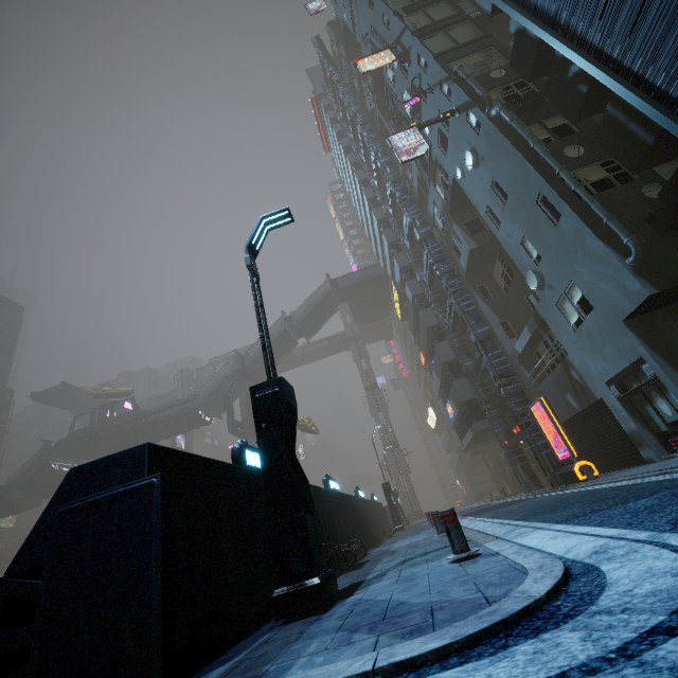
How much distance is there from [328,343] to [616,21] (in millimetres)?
53364

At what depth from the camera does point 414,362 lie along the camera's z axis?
5447 cm

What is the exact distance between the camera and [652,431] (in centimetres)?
1148

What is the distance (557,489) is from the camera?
13.6 meters

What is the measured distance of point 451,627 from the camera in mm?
2080

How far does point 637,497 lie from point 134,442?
44798mm

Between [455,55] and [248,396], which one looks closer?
[455,55]

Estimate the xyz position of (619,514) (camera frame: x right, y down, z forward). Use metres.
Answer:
(3.54, 2.22, 4.29)

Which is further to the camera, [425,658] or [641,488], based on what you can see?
[641,488]

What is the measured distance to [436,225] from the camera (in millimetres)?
24938

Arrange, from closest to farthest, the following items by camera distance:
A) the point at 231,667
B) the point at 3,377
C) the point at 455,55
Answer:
1. the point at 231,667
2. the point at 455,55
3. the point at 3,377

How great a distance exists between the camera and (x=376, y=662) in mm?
1894

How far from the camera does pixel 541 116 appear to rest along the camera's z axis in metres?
13.4

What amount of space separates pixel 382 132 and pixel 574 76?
2334 cm

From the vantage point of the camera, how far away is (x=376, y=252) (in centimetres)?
3922

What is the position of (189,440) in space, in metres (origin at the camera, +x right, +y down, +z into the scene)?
(-23.97, 16.18, 54.22)

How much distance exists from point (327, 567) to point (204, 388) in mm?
37962

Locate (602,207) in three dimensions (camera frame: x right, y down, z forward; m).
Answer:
(7.91, -3.96, 10.19)

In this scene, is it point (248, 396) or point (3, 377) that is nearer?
point (248, 396)

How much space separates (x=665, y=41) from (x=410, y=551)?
10.7m

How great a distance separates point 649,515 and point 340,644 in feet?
11.7

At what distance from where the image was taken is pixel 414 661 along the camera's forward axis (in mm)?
1826

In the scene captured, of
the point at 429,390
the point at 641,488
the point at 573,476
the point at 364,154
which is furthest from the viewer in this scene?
the point at 429,390
